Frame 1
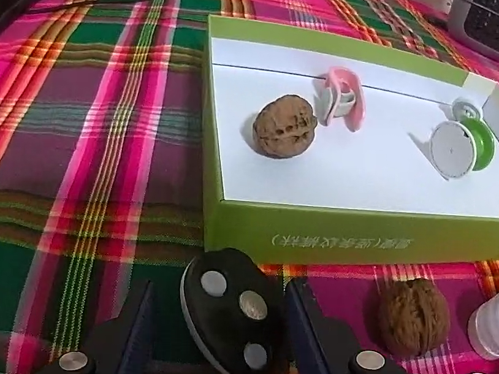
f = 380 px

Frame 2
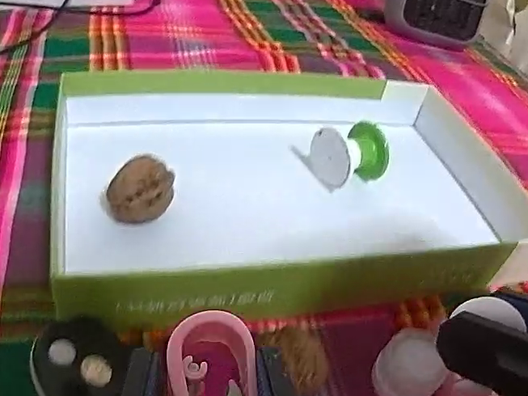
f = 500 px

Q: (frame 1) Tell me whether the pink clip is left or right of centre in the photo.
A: right
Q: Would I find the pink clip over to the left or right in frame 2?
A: left
